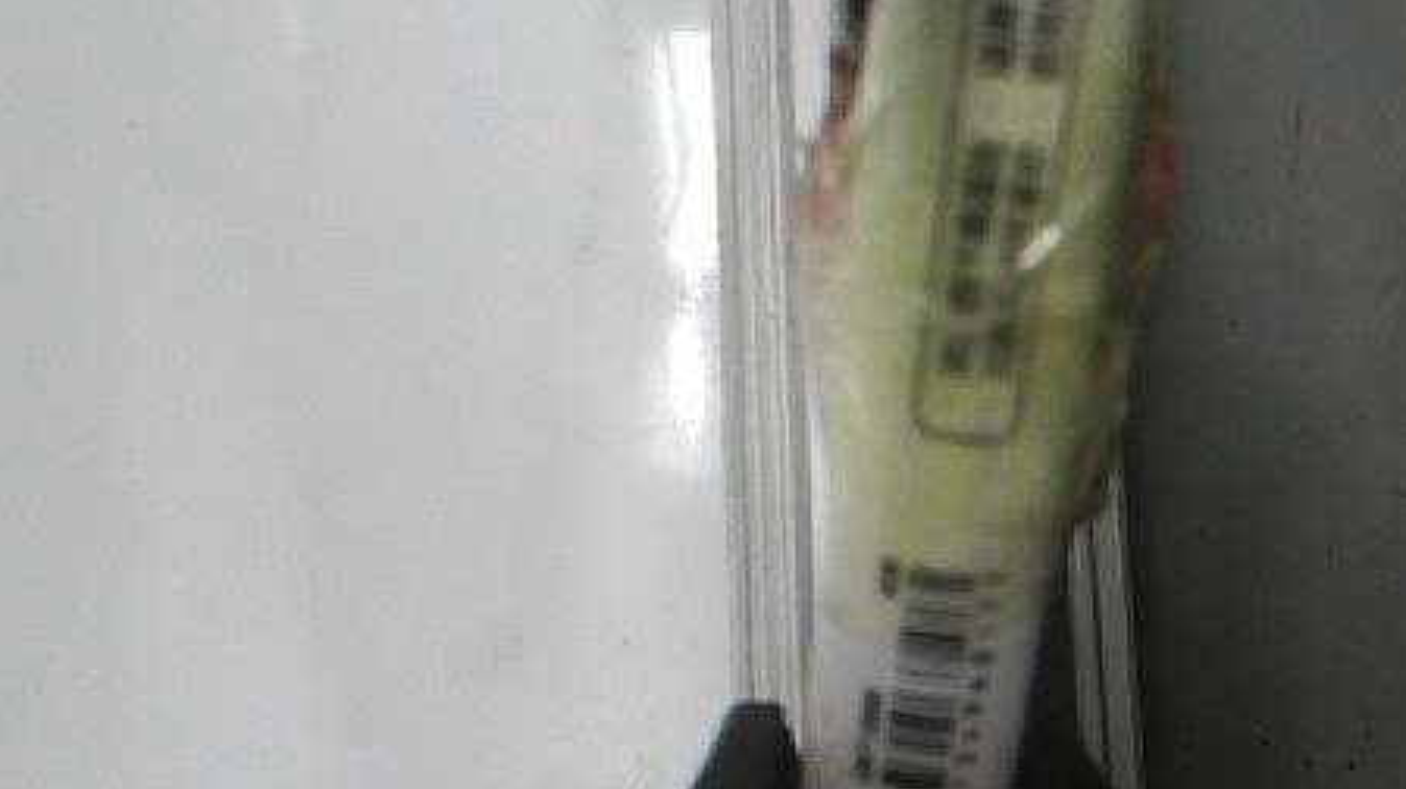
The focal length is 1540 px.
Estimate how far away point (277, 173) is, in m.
0.20
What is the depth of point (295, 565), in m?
0.20
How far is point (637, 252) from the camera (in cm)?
21.3
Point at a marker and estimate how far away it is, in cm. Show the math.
Location: (984, 192)
Opposite edges: (815, 397), (1106, 456)
Size in pixels = √((1106 − 815)² + (456 − 397)²) = 297 px
Actual size ≈ 1.7 cm
Depth = focal length × actual size / size in pixels = 1540 × 1.7 / 297 = 8.8 cm
